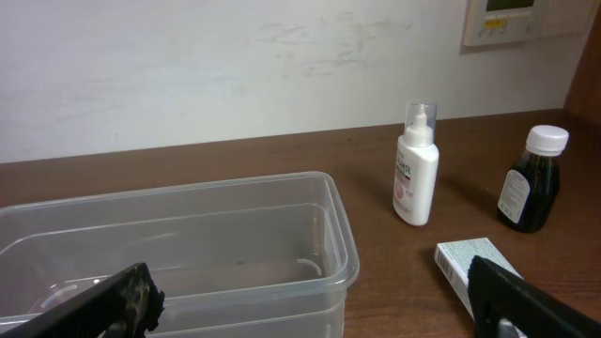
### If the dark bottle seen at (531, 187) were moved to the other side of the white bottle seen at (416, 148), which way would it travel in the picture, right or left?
left

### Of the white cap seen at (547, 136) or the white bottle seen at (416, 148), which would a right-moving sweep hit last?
the white cap

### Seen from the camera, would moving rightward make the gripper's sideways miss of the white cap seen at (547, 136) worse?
no

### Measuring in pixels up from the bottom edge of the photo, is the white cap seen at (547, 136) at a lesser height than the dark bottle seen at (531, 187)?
no

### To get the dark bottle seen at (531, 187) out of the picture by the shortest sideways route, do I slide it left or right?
right

